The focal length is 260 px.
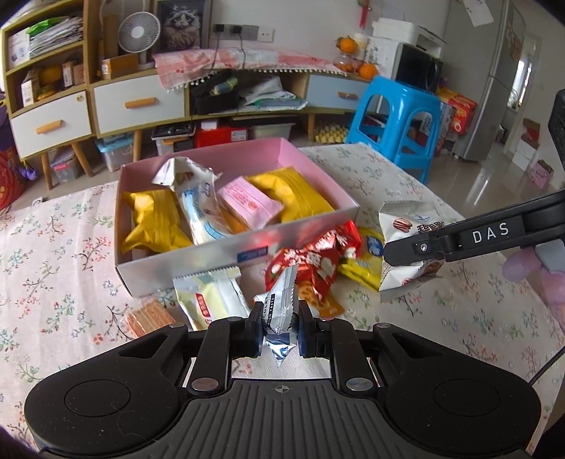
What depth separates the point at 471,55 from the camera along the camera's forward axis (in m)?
1.161

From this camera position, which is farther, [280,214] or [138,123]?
[138,123]

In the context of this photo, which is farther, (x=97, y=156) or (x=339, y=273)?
(x=97, y=156)

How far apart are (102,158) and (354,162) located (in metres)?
1.059

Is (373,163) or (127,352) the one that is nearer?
(127,352)

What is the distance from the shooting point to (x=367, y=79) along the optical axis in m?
1.178

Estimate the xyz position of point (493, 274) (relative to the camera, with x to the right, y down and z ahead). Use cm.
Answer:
(30.9, 4.5, 29.6)

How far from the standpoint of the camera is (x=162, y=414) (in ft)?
0.149

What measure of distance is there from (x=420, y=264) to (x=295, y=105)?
43.95 inches

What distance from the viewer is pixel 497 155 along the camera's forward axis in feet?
7.625

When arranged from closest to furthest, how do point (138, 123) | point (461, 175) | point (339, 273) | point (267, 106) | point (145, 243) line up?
1. point (145, 243)
2. point (339, 273)
3. point (138, 123)
4. point (267, 106)
5. point (461, 175)

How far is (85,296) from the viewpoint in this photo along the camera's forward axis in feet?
0.678

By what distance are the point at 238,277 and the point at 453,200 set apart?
59.00 inches

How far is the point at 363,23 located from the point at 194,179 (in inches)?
61.07

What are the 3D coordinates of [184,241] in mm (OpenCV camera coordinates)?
(-94, -3, 240)

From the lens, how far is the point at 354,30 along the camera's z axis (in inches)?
43.88

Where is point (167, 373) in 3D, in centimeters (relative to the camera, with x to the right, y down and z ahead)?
(-3.5, 3.9, 6.7)

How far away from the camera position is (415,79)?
1.181m

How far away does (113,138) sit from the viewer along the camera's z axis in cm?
88.1

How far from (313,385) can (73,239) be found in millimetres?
337

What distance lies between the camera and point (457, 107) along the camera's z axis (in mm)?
1306

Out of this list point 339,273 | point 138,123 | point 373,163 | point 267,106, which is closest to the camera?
point 339,273

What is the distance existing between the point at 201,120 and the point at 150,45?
0.422m
